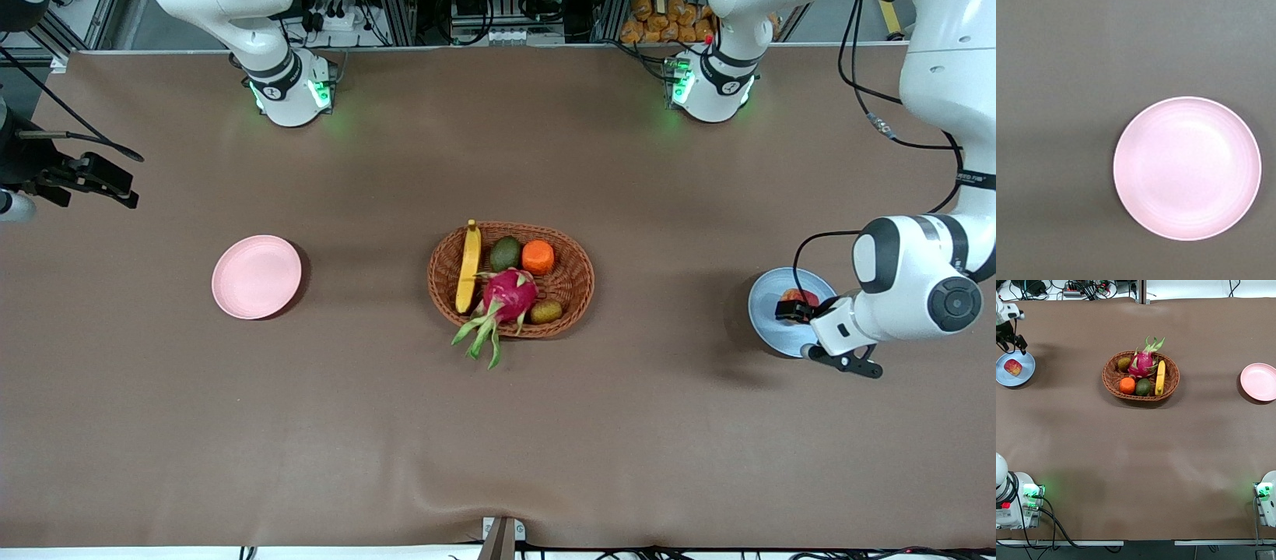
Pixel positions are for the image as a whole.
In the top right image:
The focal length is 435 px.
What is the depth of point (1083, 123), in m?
0.59
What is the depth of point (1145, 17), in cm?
57.2
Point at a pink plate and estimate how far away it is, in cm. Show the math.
Position in the image: (1188, 168)
Edges: (1135, 116), (1239, 220)
Apparent span = √((1239 - 1135)² + (220 - 116)²) = 147 px
Real span ≈ 19.8 cm
Depth = focal length · real span / apparent span = 435 · 19.8 / 147 = 58.6 cm
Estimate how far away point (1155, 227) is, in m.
0.60
